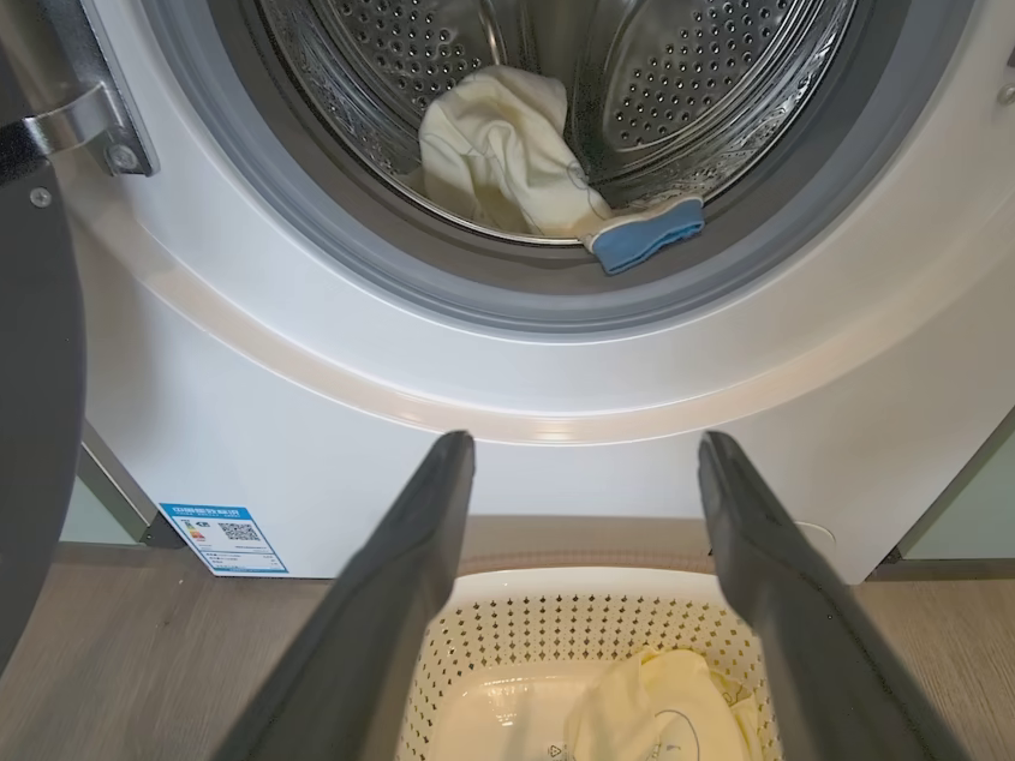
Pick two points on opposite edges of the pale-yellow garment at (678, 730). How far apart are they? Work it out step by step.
True span ≈ 14.8 cm
Edge pixels: (566, 730), (757, 730)
Span in pixels = 757 − 566 = 191 px
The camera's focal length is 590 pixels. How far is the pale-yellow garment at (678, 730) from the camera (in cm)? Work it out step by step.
Depth = focal length × true span / span in pixels = 590 × 14.8 / 191 = 45.7 cm
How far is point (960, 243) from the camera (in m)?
0.295
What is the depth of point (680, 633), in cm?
47.9
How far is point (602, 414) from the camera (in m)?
0.391
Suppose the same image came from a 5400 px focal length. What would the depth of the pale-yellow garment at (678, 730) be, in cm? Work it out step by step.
Depth = focal length × true span / span in pixels = 5400 × 14.8 / 191 = 418.4 cm
